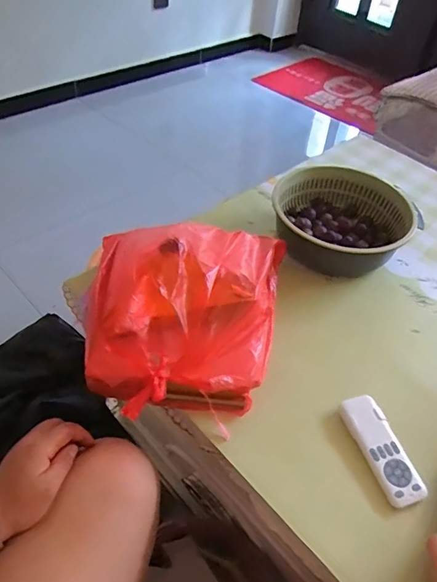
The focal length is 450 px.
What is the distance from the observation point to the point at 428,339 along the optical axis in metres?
0.662

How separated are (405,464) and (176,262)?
35.1cm

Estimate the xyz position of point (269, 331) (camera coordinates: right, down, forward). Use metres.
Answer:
(0.065, 0.051, 0.576)

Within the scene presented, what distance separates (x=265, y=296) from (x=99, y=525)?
324 millimetres

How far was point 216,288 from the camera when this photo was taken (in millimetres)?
564

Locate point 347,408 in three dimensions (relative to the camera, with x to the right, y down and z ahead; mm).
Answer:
(155, 141, 544)

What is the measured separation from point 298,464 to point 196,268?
26.6 cm

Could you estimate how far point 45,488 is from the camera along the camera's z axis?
1.493 feet

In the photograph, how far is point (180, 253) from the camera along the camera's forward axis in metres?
0.568

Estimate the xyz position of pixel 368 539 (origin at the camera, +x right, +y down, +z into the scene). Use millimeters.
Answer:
(158, 263, 479)

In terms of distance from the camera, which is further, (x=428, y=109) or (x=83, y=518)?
(x=428, y=109)

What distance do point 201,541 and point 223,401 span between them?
311mm

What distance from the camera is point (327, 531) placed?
1.621 ft

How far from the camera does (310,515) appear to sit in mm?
506

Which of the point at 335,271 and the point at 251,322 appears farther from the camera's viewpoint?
the point at 335,271

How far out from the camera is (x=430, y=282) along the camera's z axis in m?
0.731

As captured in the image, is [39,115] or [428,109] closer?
[428,109]

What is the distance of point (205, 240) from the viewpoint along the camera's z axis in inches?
23.94

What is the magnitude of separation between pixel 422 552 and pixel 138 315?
37.8cm

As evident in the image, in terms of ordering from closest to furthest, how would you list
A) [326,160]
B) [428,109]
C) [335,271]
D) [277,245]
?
[277,245]
[335,271]
[326,160]
[428,109]

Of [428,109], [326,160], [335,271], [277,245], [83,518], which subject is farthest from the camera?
[428,109]

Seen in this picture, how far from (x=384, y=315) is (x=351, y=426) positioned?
0.226m

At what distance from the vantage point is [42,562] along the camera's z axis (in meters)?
0.432
